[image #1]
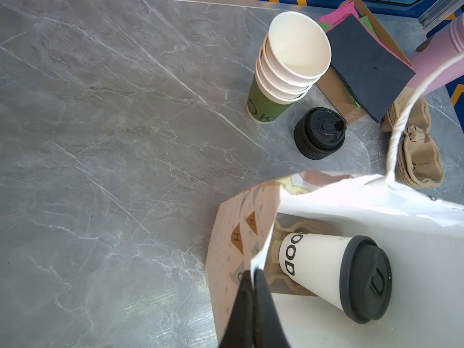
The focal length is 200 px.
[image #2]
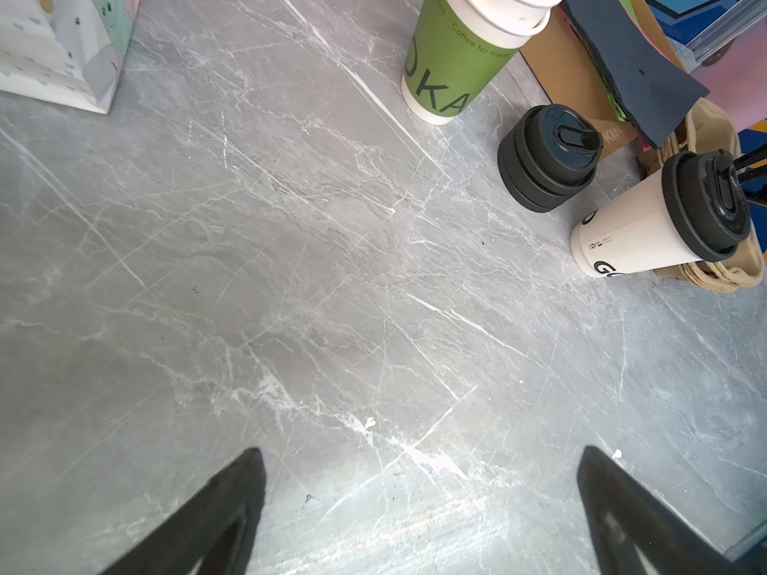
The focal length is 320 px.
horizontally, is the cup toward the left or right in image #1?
right
